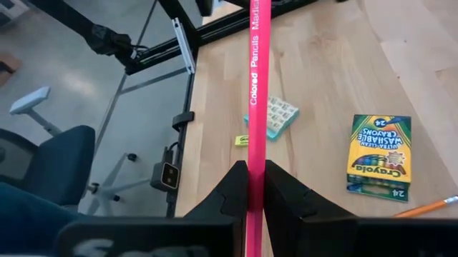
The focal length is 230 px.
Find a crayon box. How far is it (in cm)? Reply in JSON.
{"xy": [379, 167], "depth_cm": 30.2}
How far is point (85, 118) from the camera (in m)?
2.459
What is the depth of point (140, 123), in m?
2.007
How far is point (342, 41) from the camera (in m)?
0.473
